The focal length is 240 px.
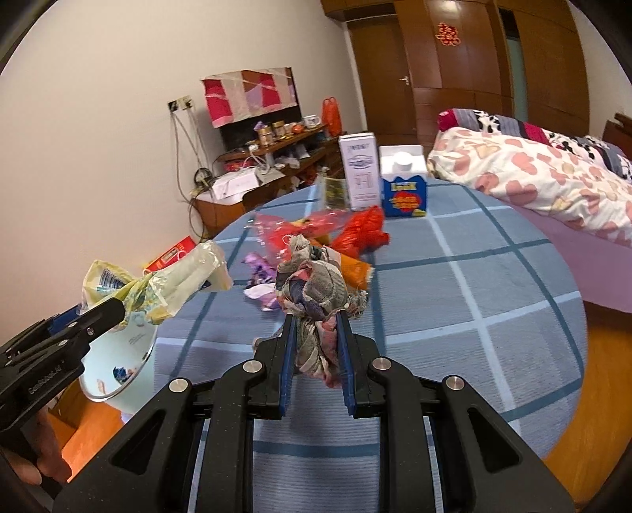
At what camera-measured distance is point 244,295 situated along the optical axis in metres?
0.302

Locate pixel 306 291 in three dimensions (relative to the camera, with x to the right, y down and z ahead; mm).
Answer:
(-3, 15, 114)

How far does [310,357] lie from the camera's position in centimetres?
10.6

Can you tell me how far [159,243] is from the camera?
127.9cm

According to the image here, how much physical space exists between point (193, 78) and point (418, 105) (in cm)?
273.3

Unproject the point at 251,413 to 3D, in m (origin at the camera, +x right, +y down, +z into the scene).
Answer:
(-0.018, 0.046, 0.061)

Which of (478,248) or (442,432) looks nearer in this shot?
(442,432)

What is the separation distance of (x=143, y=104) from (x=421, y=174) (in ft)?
4.985

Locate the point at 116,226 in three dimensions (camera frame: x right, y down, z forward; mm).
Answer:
(-1083, -180, 1018)

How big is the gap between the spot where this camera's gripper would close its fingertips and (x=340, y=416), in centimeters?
9.8

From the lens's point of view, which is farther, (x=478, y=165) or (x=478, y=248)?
(x=478, y=165)

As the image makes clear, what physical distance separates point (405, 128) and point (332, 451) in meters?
4.013

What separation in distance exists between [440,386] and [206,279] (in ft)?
0.510

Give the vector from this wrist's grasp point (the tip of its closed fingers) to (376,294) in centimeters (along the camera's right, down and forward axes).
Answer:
(6.9, 0.3, 13.4)

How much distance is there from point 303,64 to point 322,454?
2979mm

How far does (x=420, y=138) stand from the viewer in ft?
9.394

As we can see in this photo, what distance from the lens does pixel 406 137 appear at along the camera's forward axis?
320.5 cm

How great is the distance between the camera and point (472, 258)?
0.265m

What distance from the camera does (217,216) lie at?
54.14 inches

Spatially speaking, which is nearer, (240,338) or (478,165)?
(240,338)

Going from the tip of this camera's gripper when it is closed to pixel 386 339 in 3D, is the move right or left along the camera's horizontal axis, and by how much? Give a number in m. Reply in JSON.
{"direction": "right", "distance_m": 0.069}

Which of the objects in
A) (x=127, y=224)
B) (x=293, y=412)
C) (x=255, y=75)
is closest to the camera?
(x=293, y=412)

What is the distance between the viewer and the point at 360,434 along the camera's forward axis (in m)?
0.148

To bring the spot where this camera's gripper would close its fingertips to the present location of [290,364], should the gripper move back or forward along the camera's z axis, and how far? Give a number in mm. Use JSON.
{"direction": "back", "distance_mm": 47}

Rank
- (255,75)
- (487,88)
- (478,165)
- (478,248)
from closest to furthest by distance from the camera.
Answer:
1. (478,248)
2. (478,165)
3. (255,75)
4. (487,88)

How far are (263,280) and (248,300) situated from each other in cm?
3.5

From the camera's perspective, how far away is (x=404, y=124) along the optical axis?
3.172m
